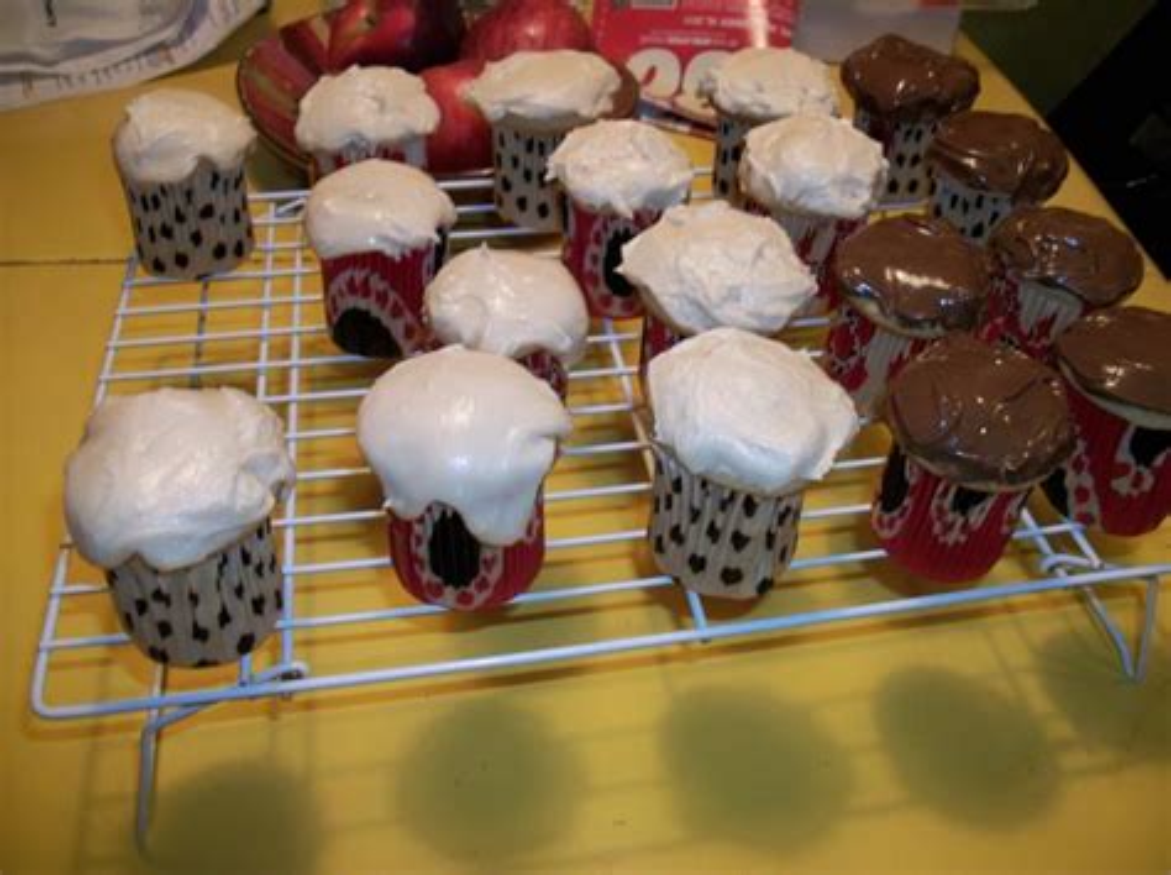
Question: How wide is the cupcake located at 184,517, so I know how far to open the claw?
(1) 19 centimetres
(2) 11 centimetres
(3) 7 centimetres
Answer: 3

Question: How long is the black polka dot cupcake liner located at 203,604 from one end to the other?
(1) 3 centimetres
(2) 9 centimetres
(3) 2 centimetres
(4) 5 centimetres
Answer: 4

Question: What's the overall length of the chocolate frosted cupcake located at 967,456?
(1) 12 centimetres
(2) 5 centimetres
(3) 20 centimetres
(4) 8 centimetres
Answer: 4

